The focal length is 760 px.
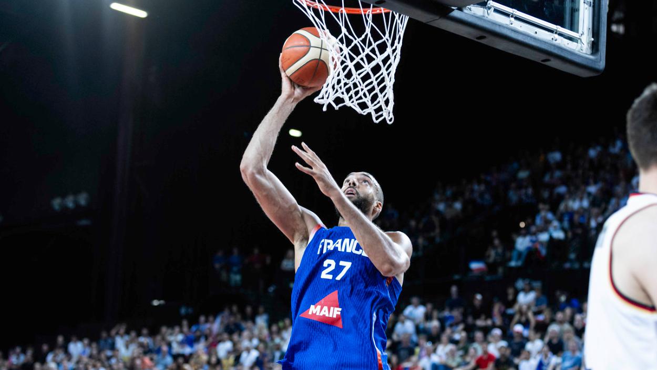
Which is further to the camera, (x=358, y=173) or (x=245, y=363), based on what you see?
(x=245, y=363)

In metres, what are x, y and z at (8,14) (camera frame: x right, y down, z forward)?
(-6.85, -3.64, 16.31)

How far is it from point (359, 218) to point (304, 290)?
1.78ft

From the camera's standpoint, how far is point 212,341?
51.8 ft

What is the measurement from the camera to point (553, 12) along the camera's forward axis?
4.80 metres

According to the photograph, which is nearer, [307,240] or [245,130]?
[307,240]

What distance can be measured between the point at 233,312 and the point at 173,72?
643 centimetres

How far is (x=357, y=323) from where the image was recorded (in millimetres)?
3715

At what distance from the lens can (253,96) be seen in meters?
19.2

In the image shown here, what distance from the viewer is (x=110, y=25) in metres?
17.8

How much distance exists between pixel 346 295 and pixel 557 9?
238 centimetres

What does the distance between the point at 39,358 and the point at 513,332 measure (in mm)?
12604

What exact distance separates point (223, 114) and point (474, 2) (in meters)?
16.7

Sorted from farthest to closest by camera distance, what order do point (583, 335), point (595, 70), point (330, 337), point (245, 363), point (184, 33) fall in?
point (184, 33) > point (245, 363) > point (583, 335) > point (595, 70) > point (330, 337)

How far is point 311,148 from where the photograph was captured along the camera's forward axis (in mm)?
19609

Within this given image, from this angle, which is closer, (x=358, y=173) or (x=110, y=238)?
(x=358, y=173)

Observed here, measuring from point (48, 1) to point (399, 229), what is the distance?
948 centimetres

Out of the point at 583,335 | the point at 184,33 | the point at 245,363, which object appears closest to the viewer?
the point at 583,335

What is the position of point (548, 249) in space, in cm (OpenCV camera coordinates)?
(387, 113, 1339)

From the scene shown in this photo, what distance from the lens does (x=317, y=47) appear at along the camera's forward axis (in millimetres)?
4352

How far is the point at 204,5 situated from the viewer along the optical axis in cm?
1628

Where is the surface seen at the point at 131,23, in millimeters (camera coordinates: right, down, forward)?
(-4624, -3768, 17875)

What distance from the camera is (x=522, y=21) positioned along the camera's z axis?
463cm
